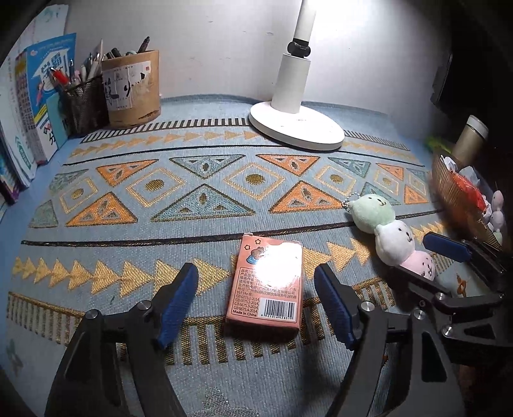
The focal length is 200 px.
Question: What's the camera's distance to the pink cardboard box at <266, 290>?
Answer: That's 10.4 cm.

